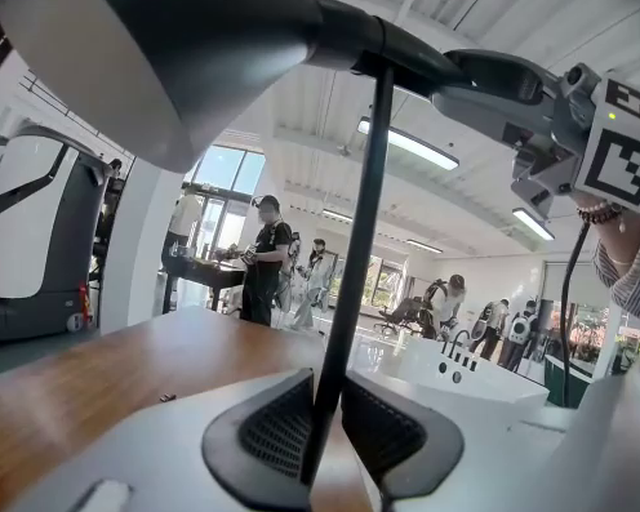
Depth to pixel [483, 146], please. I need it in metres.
approximately 1.764 m

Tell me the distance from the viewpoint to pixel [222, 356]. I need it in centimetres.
approximately 48.0 cm

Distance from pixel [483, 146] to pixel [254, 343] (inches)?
approximately 116.0 in

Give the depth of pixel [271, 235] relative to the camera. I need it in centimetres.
approximately 187.7 cm

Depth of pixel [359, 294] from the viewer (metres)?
approximately 0.094 m

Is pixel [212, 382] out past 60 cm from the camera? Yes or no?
no

